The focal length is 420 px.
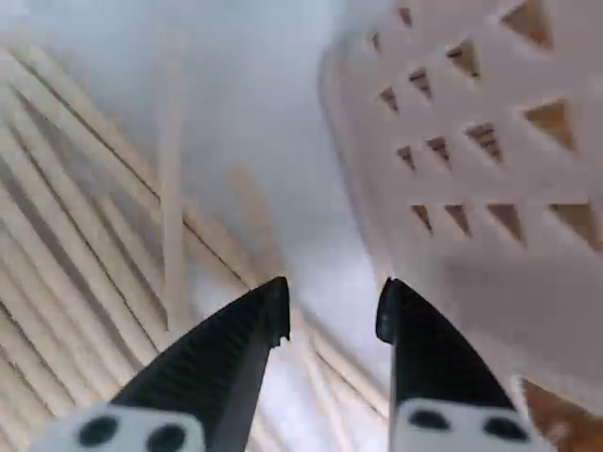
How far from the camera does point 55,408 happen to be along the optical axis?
12.3 centimetres

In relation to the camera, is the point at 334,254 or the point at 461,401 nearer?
the point at 461,401

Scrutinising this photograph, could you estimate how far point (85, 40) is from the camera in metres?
0.121

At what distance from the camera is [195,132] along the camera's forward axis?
131 millimetres

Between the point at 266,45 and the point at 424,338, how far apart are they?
10.0cm

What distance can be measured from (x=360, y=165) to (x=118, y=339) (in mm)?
94

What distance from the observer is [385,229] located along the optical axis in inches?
5.62

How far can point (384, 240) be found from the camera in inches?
5.73

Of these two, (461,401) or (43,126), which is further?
(43,126)

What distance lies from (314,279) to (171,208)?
5.1 cm

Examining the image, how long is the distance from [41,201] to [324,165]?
0.084m

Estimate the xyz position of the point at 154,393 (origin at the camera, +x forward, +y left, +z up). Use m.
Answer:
(0.084, 0.031, -0.033)

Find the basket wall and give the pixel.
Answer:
(490, 160)

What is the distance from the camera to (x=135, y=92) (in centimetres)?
12.6

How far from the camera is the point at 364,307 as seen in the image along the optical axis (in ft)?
0.487

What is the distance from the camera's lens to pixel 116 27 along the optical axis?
12.3 centimetres

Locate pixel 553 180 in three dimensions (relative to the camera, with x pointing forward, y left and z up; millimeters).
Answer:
(75, -42, 8)
